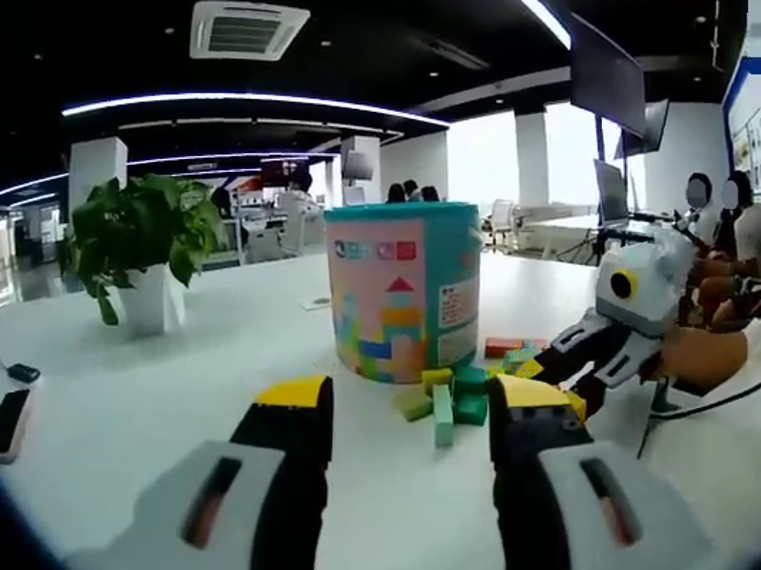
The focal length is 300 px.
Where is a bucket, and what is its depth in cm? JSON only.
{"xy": [404, 258], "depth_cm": 30.4}
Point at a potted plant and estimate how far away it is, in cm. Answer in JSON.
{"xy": [144, 235], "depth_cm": 34.4}
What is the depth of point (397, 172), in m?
6.666
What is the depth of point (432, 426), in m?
0.253
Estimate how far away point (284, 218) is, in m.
2.875
